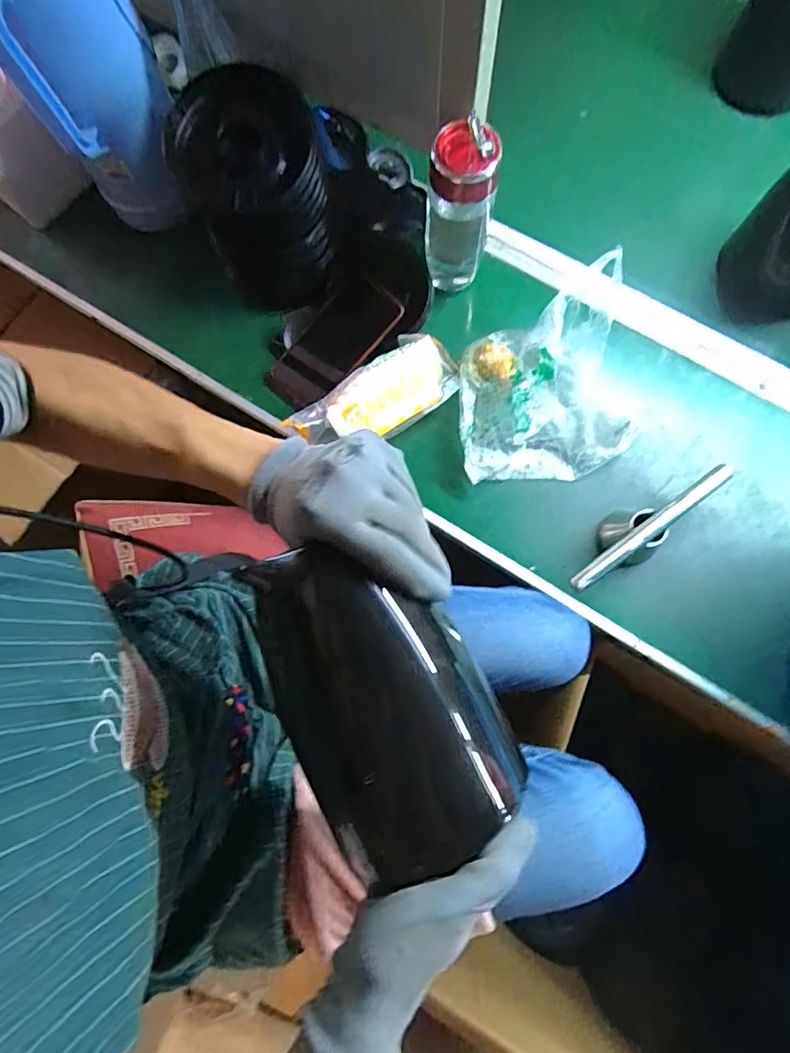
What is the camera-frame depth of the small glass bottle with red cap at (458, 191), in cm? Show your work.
Edge pixels: (474, 113), (442, 292)
Actual span across the view ≈ 19.7 cm
Span in pixels = √((474 - 442)² + (292 - 113)²) = 182 px
Focal length ≈ 520 px
Distance = focal length · actual span / span in pixels = 520 · 19.7 / 182 = 56.3 cm
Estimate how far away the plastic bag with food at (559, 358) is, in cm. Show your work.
Edge pixels: (594, 262), (593, 472)
Actual span across the view ≈ 22.9 cm
Span in pixels = √((594 - 593)² + (472 - 262)²) = 210 px
Distance = focal length · actual span / span in pixels = 520 · 22.9 / 210 = 56.7 cm
